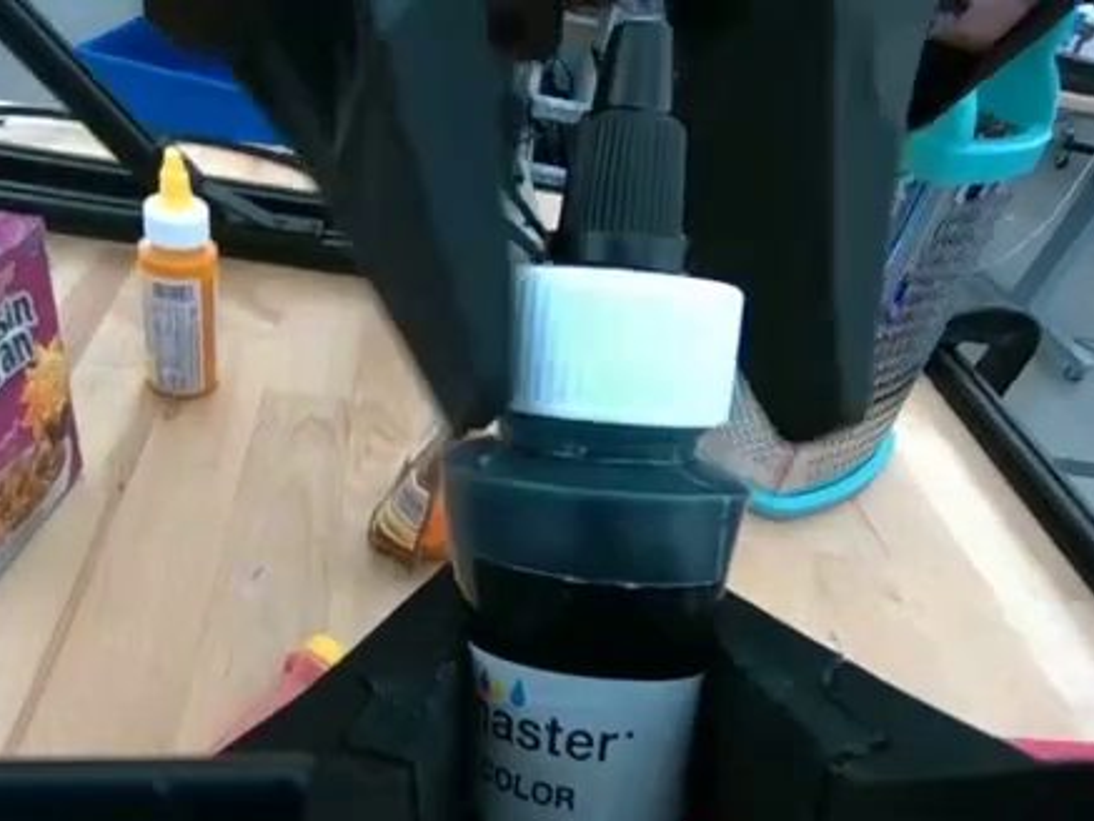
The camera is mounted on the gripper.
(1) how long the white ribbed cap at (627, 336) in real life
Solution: It comes to about 2.2 cm.
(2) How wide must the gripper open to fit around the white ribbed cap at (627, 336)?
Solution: Looks like 1.4 cm.
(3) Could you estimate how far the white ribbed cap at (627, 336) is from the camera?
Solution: Around 7.5 cm.
